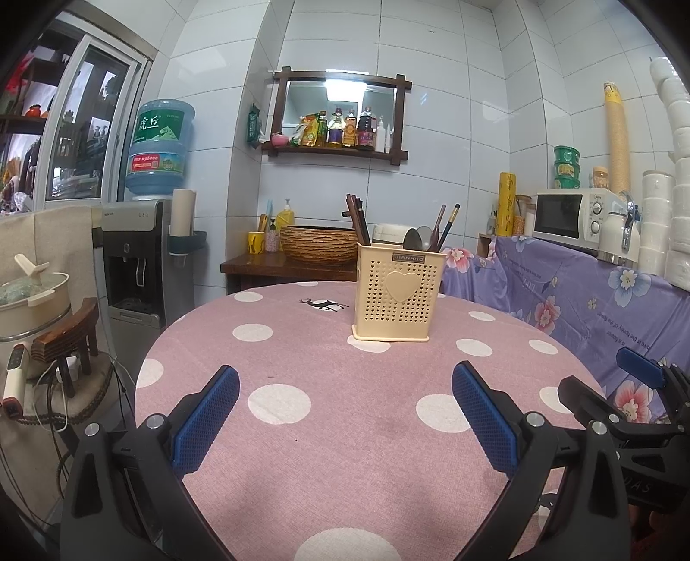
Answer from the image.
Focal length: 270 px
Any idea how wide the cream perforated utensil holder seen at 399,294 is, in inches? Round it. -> 5 inches
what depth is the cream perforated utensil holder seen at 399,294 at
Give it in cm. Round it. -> 42 centimeters
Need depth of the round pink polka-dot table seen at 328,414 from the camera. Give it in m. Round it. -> 0.25 meters
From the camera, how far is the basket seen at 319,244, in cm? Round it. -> 100 centimeters
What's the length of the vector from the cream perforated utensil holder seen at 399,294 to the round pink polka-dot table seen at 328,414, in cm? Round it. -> 23 centimeters
